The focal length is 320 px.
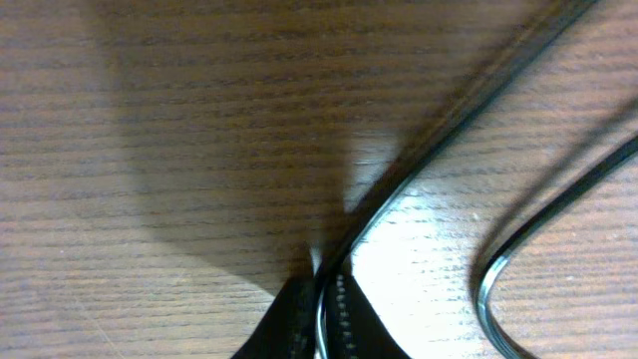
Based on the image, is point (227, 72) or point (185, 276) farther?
point (185, 276)

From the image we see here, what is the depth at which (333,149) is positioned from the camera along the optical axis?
0.249 feet

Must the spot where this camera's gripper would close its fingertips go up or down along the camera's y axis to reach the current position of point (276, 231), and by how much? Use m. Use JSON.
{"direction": "up", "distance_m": 0.020}

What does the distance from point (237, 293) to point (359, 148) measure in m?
0.06

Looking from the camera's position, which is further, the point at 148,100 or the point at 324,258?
the point at 324,258

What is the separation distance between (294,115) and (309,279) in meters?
0.05

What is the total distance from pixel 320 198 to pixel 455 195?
3.4 cm

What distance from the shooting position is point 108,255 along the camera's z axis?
87mm

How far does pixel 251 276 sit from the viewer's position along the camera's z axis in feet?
0.30

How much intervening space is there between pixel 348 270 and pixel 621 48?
3.20 inches

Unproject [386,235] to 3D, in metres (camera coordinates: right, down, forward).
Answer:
(0.018, 0.015, 0.087)

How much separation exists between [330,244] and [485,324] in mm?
60

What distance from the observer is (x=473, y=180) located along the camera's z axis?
0.265 feet

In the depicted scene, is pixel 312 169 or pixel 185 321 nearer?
pixel 312 169

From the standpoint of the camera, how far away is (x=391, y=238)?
0.09 m

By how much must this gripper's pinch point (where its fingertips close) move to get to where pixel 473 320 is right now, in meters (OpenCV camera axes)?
(0.050, 0.011, 0.008)

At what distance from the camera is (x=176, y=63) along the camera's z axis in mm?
66

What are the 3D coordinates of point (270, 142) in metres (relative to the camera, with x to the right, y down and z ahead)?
(-0.012, -0.009, 0.075)

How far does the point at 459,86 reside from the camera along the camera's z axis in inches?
2.78

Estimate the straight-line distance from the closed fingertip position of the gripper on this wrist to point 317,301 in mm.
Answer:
2

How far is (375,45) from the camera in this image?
0.07 metres

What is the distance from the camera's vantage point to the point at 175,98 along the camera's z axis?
0.07m

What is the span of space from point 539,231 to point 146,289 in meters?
0.11

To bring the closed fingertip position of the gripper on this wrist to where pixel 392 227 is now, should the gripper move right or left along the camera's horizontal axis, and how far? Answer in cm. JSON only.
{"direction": "right", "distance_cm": 2.0}

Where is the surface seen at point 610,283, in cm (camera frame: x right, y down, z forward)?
(8.9, 3.2, 9.8)
